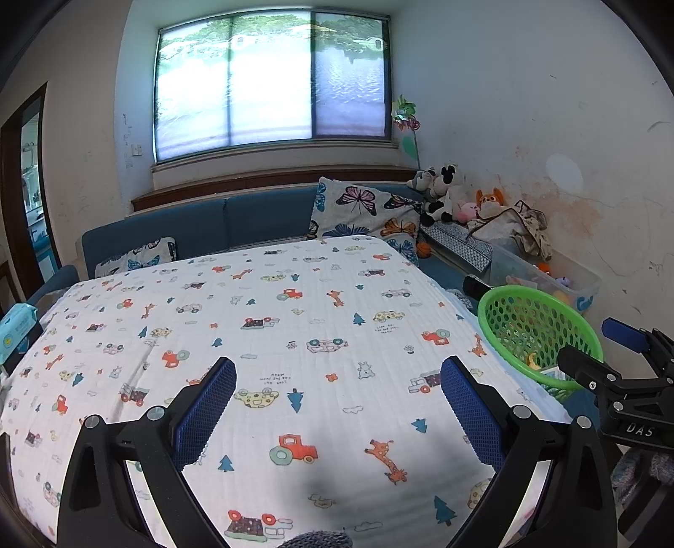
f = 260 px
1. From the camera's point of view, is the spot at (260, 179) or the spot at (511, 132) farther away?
The spot at (260, 179)
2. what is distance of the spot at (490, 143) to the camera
102.9 centimetres
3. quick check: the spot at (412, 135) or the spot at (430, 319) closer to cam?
The spot at (430, 319)
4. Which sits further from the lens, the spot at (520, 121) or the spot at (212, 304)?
The spot at (520, 121)
